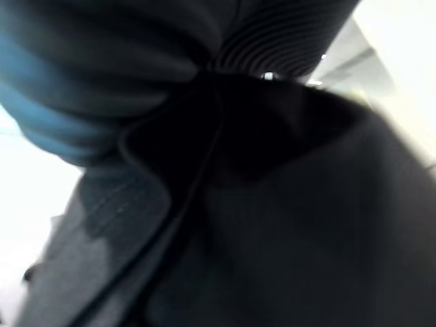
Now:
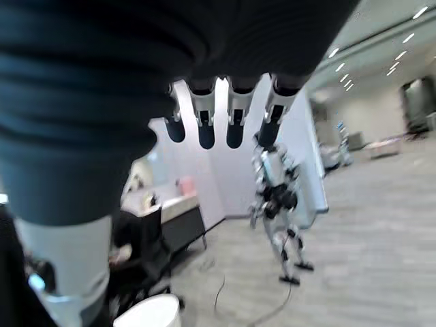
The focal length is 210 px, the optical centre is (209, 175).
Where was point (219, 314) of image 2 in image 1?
out of view
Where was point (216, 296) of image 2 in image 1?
out of view
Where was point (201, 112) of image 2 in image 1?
moved
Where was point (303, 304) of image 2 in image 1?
out of view
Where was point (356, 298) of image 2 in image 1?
out of view
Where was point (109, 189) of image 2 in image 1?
on the gripper
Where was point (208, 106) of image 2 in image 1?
moved
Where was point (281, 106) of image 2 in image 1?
moved
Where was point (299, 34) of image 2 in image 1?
on the gripper
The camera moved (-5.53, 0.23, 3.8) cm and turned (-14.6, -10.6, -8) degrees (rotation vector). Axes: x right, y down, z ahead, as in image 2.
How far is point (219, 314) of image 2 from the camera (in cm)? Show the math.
In image 1: out of view, so can't triangulate
Depth by eye ≈ 122.1 cm
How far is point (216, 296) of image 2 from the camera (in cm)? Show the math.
In image 1: out of view, so can't triangulate
Depth by eye ≈ 138.1 cm
